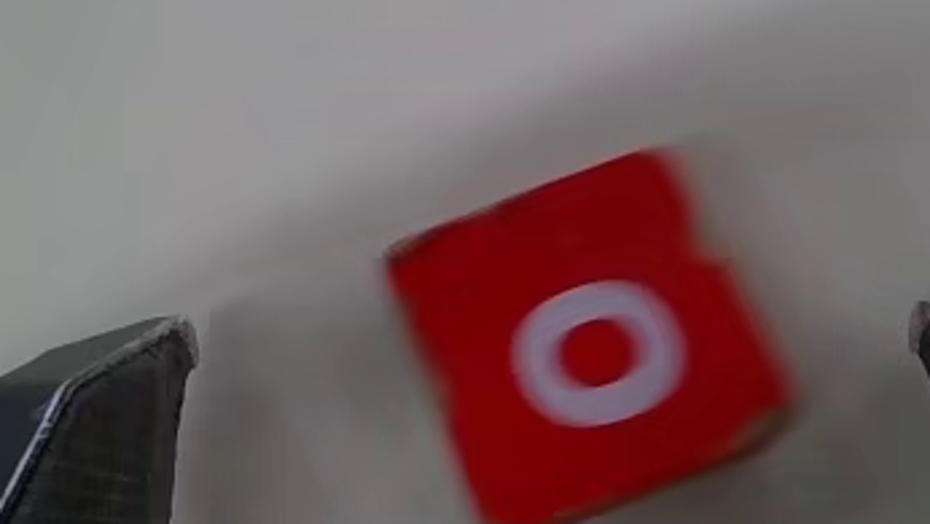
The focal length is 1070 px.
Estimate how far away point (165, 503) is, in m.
0.099
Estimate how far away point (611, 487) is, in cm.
9.4
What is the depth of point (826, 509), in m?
0.101
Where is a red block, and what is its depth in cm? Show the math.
Position in the image: (603, 356)
Edges: (528, 192), (651, 487)
Apparent size = √((651 − 528)² + (487 − 192)²) = 320 px
Real size ≈ 3.1 cm
Distance from the camera = focal length × real size ÷ apparent size = 1070 × 3.1 ÷ 320 = 10.4 cm
